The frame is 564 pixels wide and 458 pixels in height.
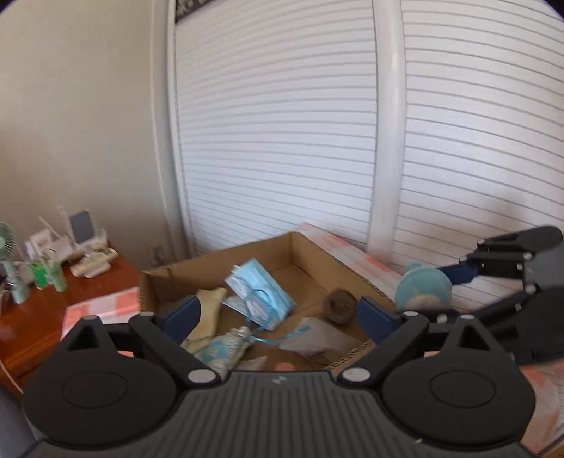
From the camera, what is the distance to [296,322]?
12.57 inches

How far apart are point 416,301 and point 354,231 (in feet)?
1.323

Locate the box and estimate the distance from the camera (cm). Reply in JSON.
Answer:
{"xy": [317, 250], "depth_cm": 38.2}

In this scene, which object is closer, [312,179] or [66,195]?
[312,179]

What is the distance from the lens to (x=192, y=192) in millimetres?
913

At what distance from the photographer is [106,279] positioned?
0.529m

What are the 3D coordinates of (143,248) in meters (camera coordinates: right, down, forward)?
(-0.528, 0.048, 0.937)

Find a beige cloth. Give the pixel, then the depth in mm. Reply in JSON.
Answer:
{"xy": [210, 310], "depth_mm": 325}

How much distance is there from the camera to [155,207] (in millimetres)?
932

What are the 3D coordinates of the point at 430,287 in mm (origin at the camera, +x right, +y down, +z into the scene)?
(107, 36, 160)

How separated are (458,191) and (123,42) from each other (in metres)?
1.055

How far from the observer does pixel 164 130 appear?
849 mm

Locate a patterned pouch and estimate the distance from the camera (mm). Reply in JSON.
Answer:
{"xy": [226, 351], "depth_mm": 247}

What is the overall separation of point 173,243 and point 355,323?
2.949ft

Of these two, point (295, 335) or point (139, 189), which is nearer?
point (295, 335)

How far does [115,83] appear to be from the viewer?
0.649 meters

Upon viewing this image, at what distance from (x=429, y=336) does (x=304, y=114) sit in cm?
53.4

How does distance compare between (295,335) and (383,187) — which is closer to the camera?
(295,335)

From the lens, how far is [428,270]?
16.9 cm

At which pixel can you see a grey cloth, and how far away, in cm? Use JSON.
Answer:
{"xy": [317, 336], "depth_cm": 27.7}

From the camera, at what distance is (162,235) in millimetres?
991
